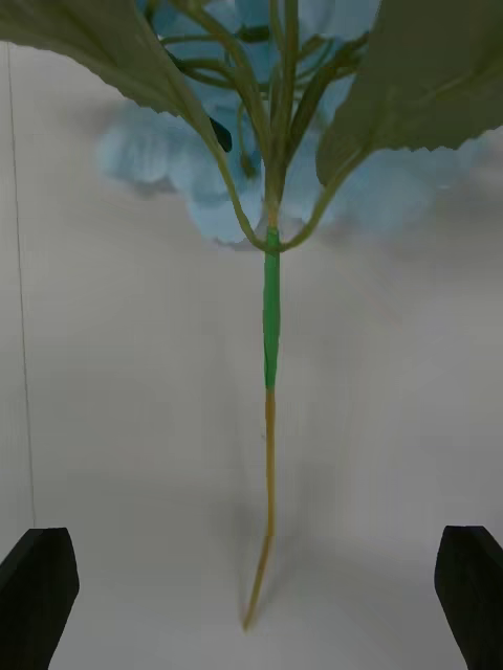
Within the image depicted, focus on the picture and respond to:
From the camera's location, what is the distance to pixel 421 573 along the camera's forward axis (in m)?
0.158

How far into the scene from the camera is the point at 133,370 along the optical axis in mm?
172

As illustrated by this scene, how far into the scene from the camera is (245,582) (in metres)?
0.180

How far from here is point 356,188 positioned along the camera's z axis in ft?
0.433

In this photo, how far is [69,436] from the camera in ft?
0.618

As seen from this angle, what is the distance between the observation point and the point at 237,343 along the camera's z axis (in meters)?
0.158

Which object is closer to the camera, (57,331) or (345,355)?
(345,355)

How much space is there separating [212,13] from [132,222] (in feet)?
0.238

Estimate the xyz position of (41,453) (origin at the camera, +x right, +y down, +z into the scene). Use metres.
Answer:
(-0.098, 0.056, 0.195)

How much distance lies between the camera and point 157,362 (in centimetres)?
16.8

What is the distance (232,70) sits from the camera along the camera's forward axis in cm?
11.8

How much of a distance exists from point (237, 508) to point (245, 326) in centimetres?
7.8

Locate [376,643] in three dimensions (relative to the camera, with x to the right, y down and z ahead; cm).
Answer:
(5.4, 12.8, 16.9)

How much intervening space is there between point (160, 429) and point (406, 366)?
0.332 ft

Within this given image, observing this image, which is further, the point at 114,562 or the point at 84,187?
the point at 114,562

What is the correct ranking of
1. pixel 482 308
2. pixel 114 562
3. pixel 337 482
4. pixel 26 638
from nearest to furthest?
pixel 26 638
pixel 482 308
pixel 337 482
pixel 114 562

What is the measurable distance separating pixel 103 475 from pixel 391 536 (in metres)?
0.126

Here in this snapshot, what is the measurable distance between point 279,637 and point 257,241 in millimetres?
172

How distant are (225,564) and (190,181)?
6.29 inches

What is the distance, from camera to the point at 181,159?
0.460ft

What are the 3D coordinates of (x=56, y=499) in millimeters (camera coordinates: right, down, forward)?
(-93, 80, 199)

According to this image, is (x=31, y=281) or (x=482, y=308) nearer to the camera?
(x=482, y=308)

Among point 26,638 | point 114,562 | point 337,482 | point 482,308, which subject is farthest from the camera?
point 114,562
